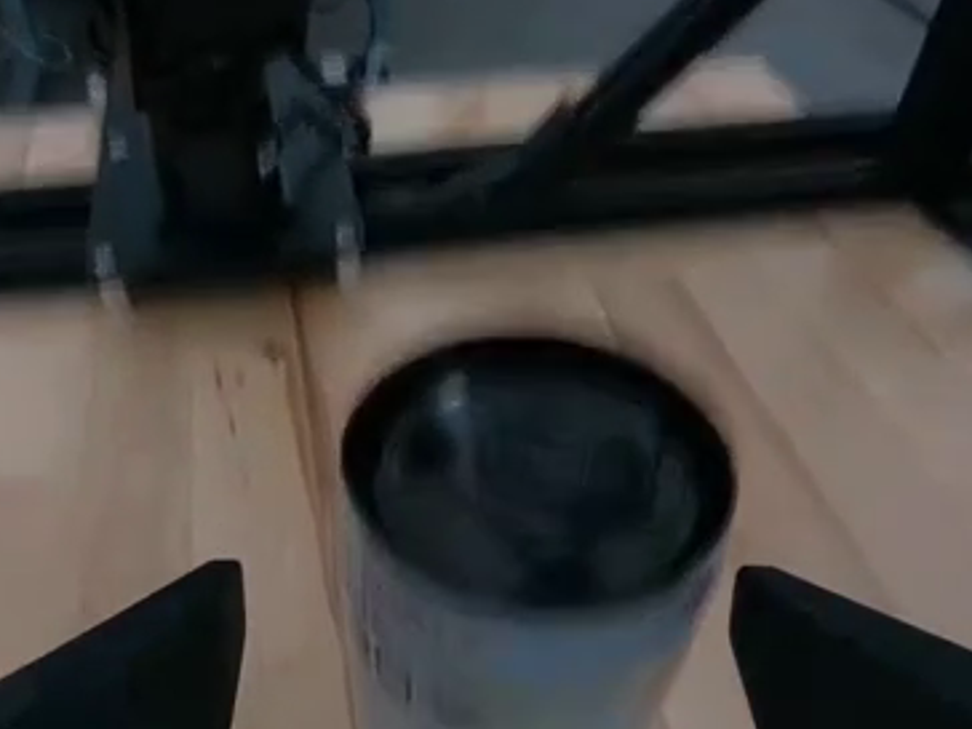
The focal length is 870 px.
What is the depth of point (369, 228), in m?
0.41
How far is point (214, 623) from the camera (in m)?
0.09
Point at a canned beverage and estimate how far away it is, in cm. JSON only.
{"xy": [524, 615], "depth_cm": 10.4}
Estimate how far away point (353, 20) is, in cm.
262.2
